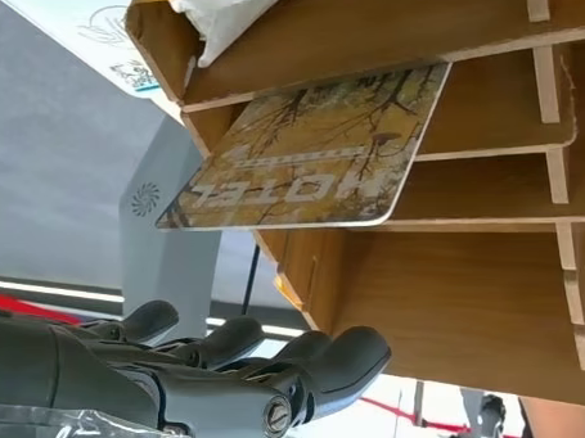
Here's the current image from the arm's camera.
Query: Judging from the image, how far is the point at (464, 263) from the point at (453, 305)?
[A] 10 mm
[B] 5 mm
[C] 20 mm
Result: [C]
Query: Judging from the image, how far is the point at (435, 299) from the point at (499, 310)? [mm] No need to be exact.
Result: 26 mm
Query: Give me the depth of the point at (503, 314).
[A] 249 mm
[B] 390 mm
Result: [A]
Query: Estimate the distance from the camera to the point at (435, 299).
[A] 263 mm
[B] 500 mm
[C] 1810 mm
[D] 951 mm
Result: [A]
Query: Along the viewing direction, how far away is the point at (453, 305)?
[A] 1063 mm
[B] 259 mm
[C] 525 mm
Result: [B]
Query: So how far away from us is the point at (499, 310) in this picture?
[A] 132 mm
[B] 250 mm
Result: [B]
